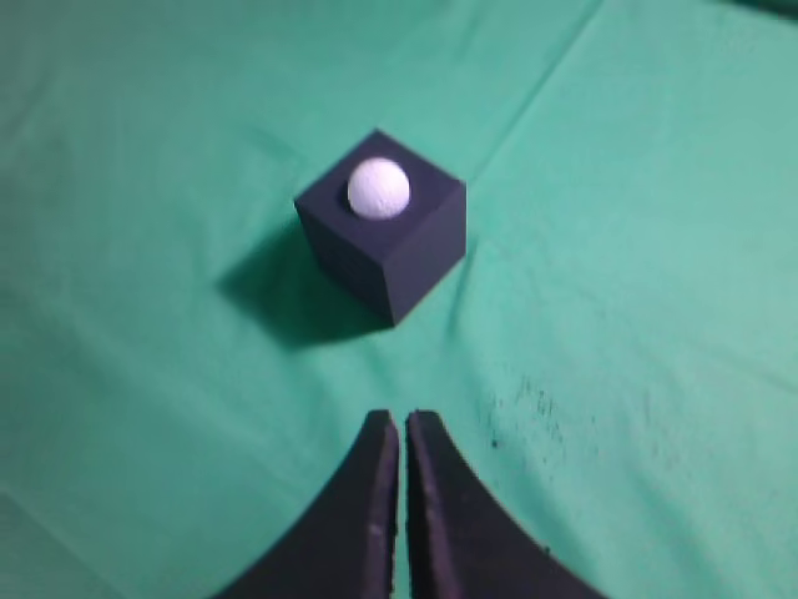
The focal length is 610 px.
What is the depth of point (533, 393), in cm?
40.8
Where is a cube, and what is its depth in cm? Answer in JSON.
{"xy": [399, 257], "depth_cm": 38.6}
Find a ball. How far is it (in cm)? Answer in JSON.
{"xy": [377, 189], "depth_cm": 38.2}
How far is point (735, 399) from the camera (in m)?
0.394
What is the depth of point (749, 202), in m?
0.477
